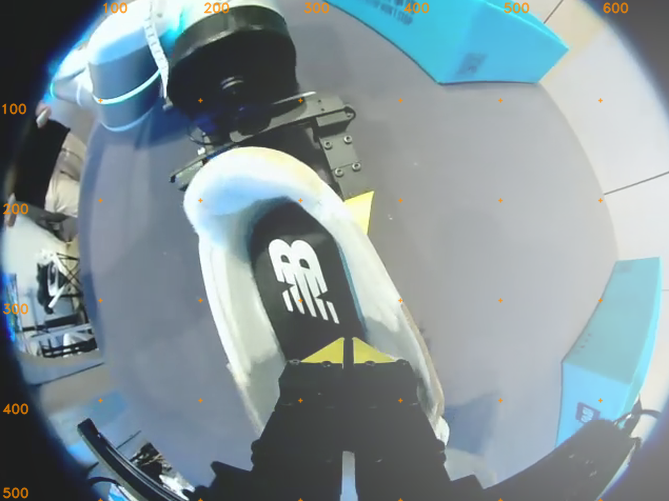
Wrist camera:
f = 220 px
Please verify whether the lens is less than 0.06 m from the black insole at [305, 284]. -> no
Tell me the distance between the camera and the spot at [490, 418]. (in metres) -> The depth is 0.153 m.
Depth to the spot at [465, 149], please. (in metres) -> 0.185 m.
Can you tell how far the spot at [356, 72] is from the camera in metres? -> I'd estimate 0.198 m.
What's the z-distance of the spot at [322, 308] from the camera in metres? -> Somewhere near 0.125 m.
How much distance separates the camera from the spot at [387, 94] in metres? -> The depth is 0.194 m.
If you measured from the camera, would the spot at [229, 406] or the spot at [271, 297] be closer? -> It's the spot at [271, 297].
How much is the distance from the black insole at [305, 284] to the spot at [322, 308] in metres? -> Around 0.017 m.
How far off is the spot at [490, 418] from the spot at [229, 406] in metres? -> approx 0.293 m
